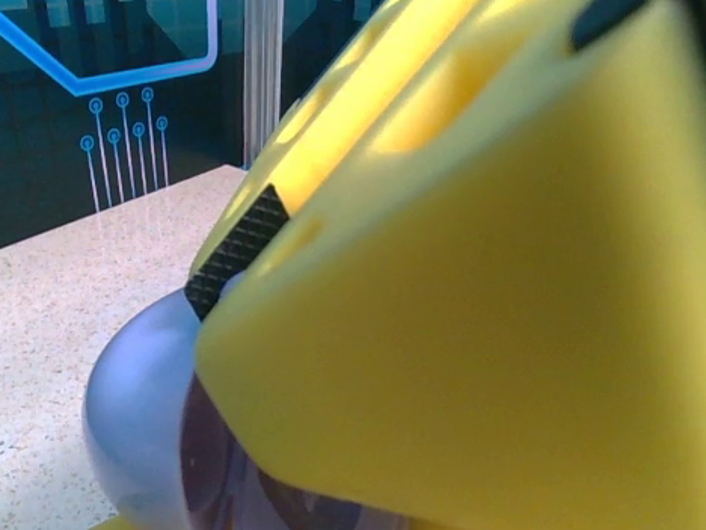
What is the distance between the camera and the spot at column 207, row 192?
78 centimetres
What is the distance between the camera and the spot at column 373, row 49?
7 centimetres
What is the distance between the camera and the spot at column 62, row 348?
48 centimetres
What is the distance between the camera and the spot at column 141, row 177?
74 centimetres
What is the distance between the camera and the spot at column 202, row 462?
6 centimetres
